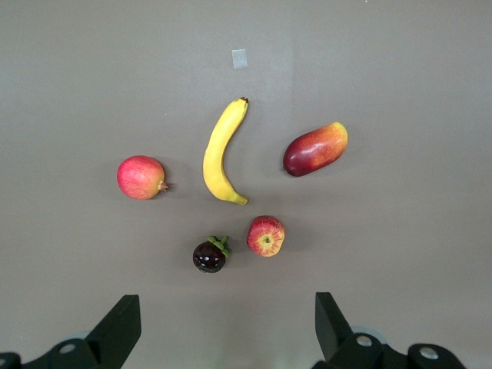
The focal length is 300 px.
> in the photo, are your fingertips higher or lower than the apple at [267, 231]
lower
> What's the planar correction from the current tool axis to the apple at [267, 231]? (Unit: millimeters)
right 42, then down 42
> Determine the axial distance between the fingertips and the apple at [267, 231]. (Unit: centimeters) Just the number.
34.4
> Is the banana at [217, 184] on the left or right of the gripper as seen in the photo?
left
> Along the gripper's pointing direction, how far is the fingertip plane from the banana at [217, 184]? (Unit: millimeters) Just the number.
363
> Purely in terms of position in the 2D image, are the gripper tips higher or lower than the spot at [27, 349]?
higher
